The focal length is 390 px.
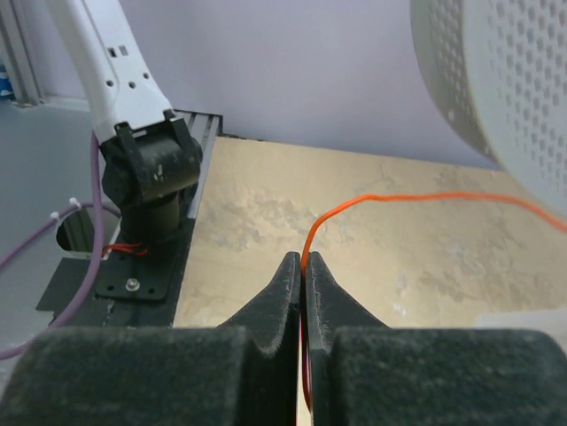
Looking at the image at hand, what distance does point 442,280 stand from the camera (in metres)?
0.48

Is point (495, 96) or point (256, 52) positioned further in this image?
point (256, 52)

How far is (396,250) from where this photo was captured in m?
0.51

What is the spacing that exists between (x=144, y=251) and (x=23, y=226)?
0.14 meters

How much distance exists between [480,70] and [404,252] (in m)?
0.41

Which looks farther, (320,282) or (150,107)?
(150,107)

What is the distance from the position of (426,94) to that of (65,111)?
0.60 meters

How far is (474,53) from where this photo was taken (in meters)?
0.12

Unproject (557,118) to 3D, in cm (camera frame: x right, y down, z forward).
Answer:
(9.7, -3.3, 13.0)

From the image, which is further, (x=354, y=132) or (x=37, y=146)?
(x=354, y=132)

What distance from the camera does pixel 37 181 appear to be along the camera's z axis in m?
0.51

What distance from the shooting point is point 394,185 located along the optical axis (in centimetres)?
62.1

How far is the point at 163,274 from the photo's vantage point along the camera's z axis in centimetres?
42.1

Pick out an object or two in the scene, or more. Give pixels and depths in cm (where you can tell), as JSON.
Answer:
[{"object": "perforated disc", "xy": [562, 98], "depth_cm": 12.7}, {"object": "cable", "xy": [420, 198]}]

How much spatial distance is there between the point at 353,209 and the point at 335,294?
47.4 cm

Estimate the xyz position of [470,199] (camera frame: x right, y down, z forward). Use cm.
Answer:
(31.3, -2.3, 62.1)

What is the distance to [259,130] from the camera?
2.349ft

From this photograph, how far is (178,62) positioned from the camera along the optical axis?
638 mm
